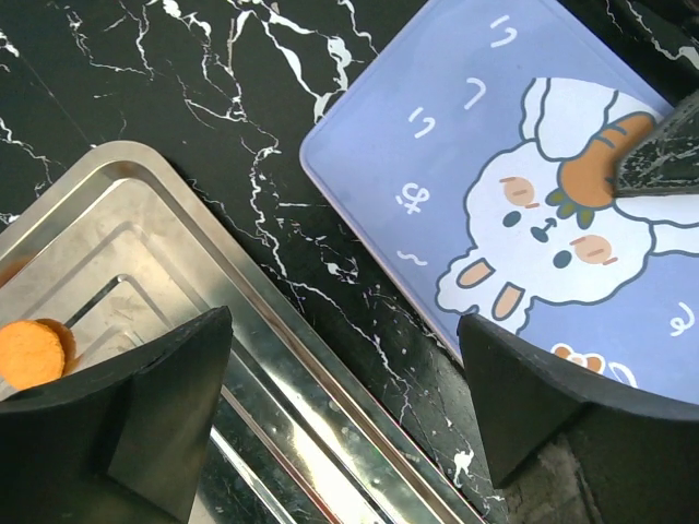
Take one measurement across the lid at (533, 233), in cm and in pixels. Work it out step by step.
Actual size: about 11.7 cm
Opposite edges: (440, 335), (659, 96)
Apparent size = sqrt((659 - 440)^2 + (335 - 96)^2) = 324 px
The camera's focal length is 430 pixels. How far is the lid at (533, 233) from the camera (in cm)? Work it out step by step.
Distance = focal length * actual size / apparent size = 430 * 11.7 / 324 = 15.5 cm
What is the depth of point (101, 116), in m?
0.266
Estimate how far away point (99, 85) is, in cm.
26.7
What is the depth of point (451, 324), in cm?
17.8
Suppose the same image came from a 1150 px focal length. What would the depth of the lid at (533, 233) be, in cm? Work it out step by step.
Distance = focal length * actual size / apparent size = 1150 * 11.7 / 324 = 41.5 cm
